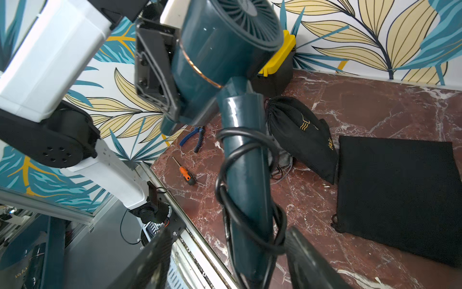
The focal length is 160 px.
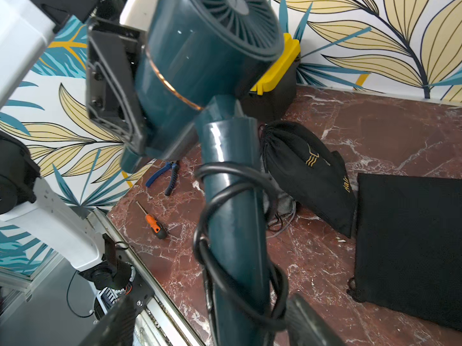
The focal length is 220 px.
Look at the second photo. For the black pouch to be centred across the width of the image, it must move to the left.
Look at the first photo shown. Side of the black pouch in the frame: right.
